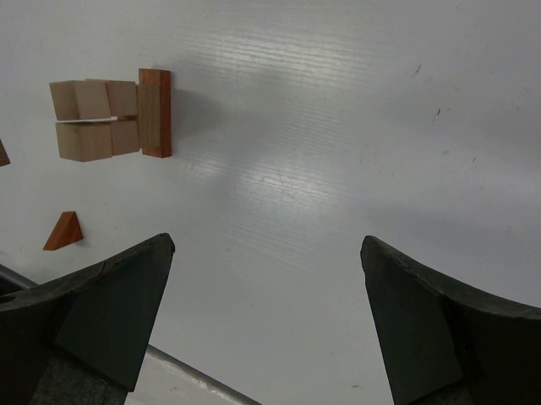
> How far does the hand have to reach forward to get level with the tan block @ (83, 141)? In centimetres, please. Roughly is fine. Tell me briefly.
Close to 13 centimetres.
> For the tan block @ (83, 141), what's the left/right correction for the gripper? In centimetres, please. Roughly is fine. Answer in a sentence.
It comes to 15 centimetres left.
